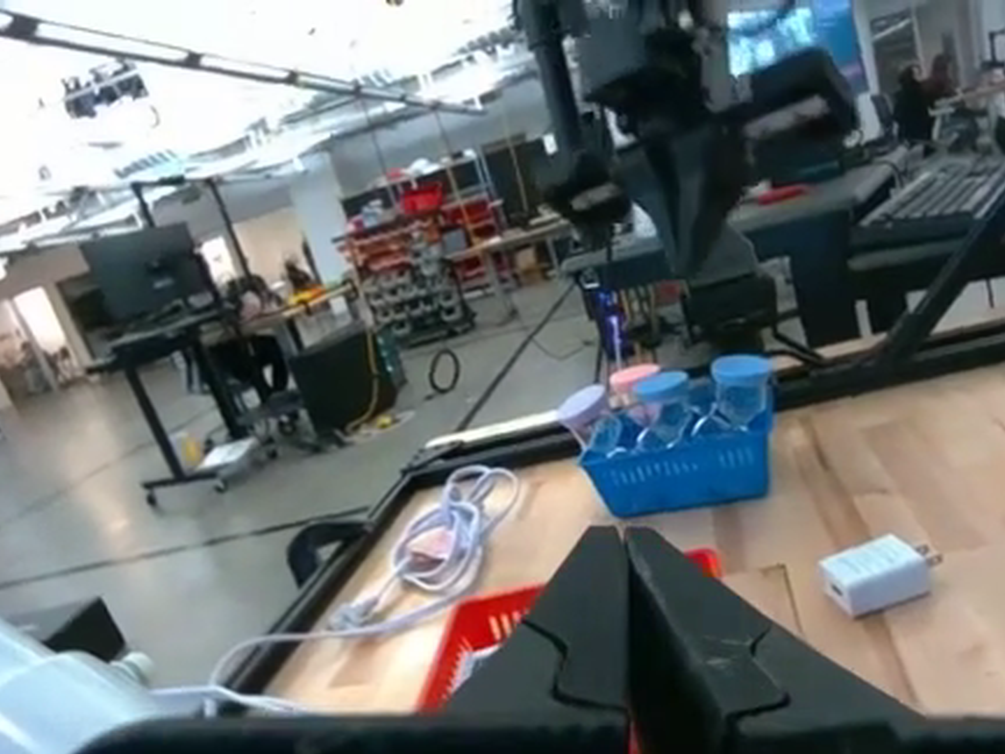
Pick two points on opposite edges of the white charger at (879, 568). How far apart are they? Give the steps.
True size ≈ 3.7 cm
Edge pixels: (870, 541), (892, 604)
Size in pixels = √((892 - 870)² + (604 - 541)²) = 67 px
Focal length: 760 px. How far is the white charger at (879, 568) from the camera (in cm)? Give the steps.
Distance from the camera = focal length · true size / size in pixels = 760 · 3.7 / 67 = 42.0 cm
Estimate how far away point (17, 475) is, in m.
5.11
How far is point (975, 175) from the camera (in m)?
1.12
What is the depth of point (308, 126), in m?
5.13
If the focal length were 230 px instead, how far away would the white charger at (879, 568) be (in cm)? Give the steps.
Distance from the camera = focal length · true size / size in pixels = 230 · 3.7 / 67 = 12.7 cm
